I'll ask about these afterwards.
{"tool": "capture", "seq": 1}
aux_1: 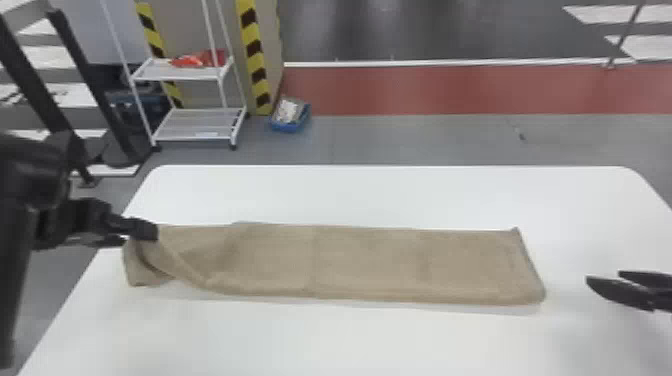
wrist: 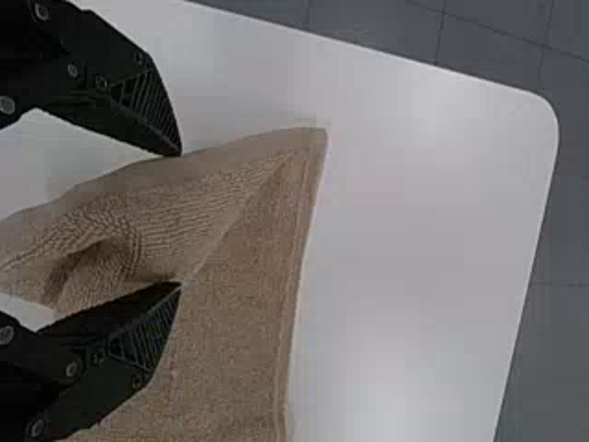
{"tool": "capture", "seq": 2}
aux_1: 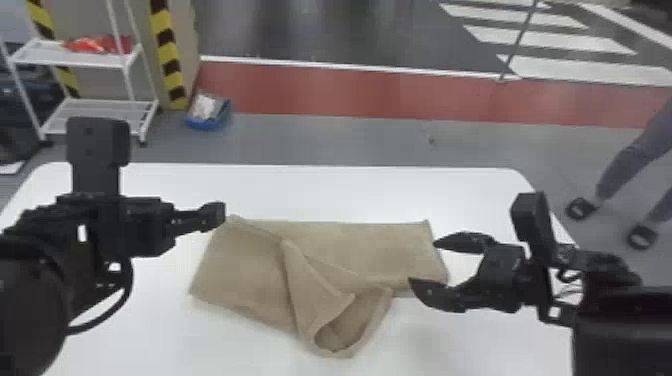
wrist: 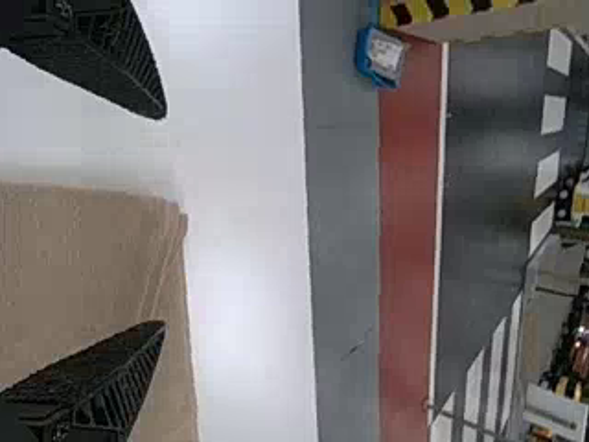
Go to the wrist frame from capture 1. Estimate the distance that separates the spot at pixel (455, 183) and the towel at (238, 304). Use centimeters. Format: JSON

{"estimate_cm": 18.3}

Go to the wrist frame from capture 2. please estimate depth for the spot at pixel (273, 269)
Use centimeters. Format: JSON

{"estimate_cm": 47.9}

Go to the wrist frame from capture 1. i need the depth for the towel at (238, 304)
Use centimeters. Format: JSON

{"estimate_cm": 26.3}

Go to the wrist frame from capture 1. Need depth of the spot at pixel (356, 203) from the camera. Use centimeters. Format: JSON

{"estimate_cm": 27.8}

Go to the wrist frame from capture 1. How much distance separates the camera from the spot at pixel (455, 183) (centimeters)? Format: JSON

{"estimate_cm": 29.6}

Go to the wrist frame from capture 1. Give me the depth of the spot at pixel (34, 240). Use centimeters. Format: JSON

{"estimate_cm": 19.0}

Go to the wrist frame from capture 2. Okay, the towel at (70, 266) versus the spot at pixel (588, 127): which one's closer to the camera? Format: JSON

{"estimate": "towel at (70, 266)"}

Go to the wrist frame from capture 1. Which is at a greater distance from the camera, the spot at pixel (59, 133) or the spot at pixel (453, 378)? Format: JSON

{"estimate": "spot at pixel (453, 378)"}

